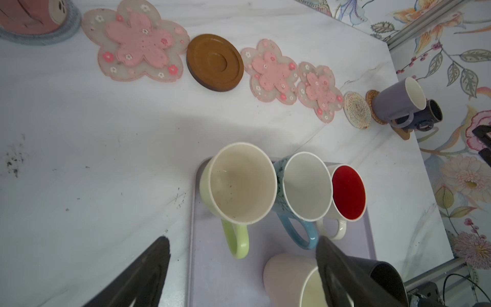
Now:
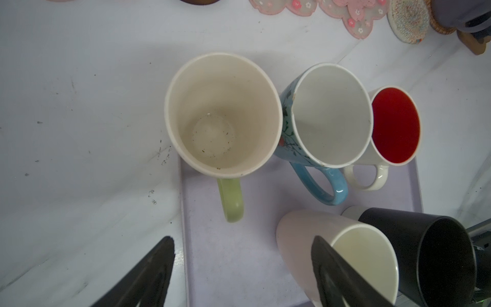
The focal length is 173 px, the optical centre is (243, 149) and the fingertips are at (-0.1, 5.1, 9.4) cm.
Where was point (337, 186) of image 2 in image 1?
[310, 234]
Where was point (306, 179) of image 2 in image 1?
[289, 227]
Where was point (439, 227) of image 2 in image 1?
[379, 270]
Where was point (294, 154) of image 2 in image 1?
[283, 209]
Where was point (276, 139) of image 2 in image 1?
[273, 199]
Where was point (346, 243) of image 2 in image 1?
[317, 283]
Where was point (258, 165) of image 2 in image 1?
[260, 217]
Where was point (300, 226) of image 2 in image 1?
[283, 266]
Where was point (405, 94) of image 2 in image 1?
[354, 170]
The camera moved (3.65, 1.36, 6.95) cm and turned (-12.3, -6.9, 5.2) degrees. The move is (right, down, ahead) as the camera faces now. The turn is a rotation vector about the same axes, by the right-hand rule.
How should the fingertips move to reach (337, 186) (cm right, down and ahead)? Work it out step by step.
Match in image 1: (310, 234)
Lens distortion: small
Without the rotation = (310, 234) rotated by (12.3, 6.9, -5.2) degrees = (335, 188)
Shift in x = 335 - 337 = -2 px, too small to triangulate
Depth ≈ 15.6 cm
Right of the camera ≈ 8.5 cm
Down from the camera ≈ 3.1 cm
From the fingertips = (right, down, depth) - fingertips = (8.5, 3.1, 15.6) - (-0.1, 5.1, 9.4) = (8.6, -2.0, 6.2) cm
If I closed now, would that point be between the fingertips? no
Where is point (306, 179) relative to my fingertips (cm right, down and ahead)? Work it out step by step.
Match in image 1: (289, 227)
Lens distortion: small
Without the rotation = (289, 227) rotated by (12.3, 6.9, -5.2) degrees = (313, 183)
Shift in x = 313 - 306 = 7 px, too small to triangulate
Depth ≈ 20.2 cm
Right of the camera ≈ 7.4 cm
Down from the camera ≈ 3.3 cm
From the fingertips = (right, down, depth) - fingertips = (7.4, 3.3, 20.2) - (-0.1, 5.1, 9.4) = (7.5, -1.8, 10.8) cm
If I closed now, would that point be between the fingertips? no
